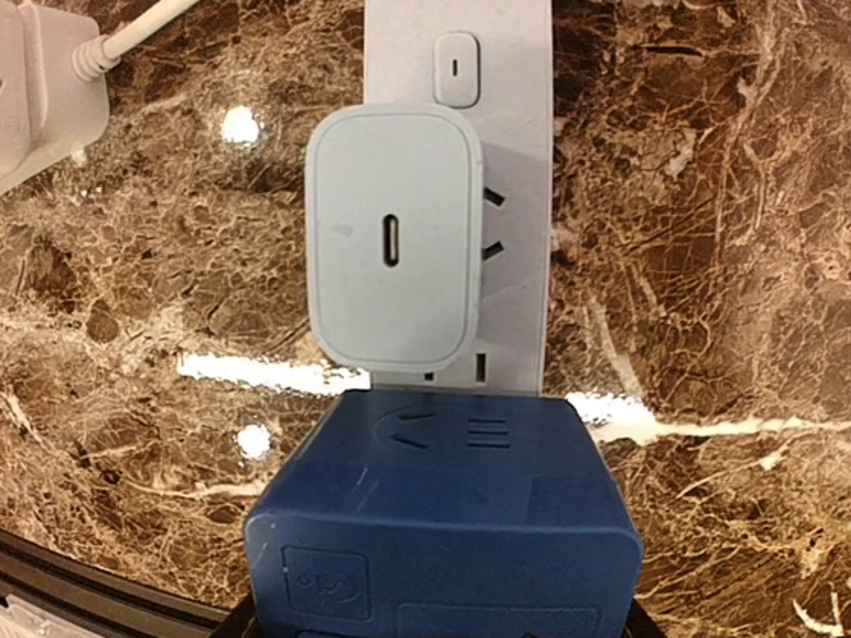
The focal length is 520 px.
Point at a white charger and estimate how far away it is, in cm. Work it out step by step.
Position in the image: (393, 169)
Endpoints: (394, 105), (394, 370)
Size in the image = 370 - 105 = 265 px
Actual size ≈ 4.2 cm
Distance = focal length · actual size / size in the image = 520 · 4.2 / 265 = 8.2 cm
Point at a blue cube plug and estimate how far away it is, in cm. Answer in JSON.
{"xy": [443, 547], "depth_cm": 6.9}
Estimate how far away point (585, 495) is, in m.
0.077
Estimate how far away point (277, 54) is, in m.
0.134
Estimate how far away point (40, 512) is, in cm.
20.2
